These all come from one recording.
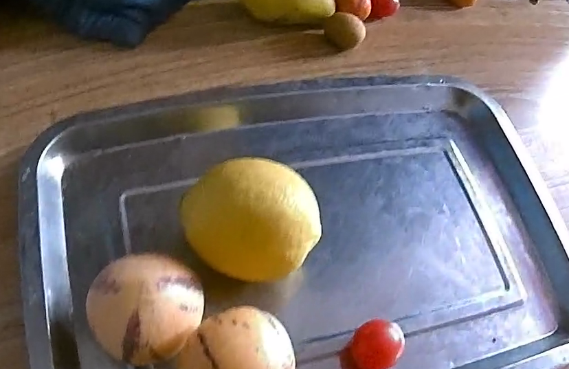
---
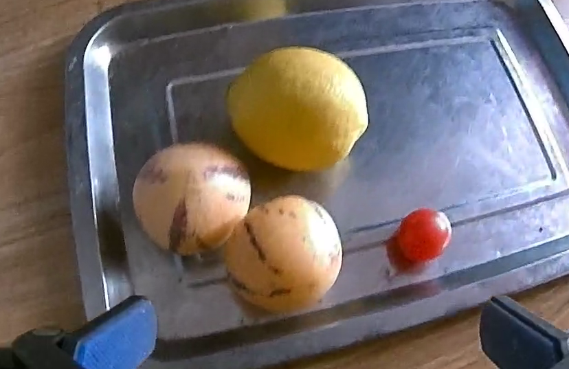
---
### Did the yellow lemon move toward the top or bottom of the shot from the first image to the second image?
Top

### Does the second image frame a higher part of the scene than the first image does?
No

